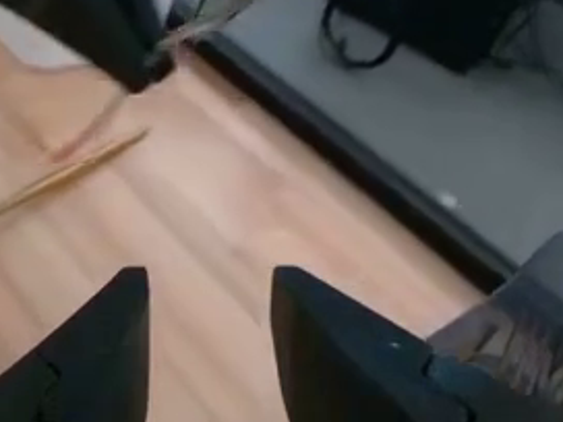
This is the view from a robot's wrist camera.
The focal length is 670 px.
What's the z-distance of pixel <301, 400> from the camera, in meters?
0.095
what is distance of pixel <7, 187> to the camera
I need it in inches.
13.7
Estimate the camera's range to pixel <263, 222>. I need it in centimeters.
39.3
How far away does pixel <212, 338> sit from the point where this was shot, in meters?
0.324
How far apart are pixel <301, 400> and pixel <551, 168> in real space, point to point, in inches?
88.8
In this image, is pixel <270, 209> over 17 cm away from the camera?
yes
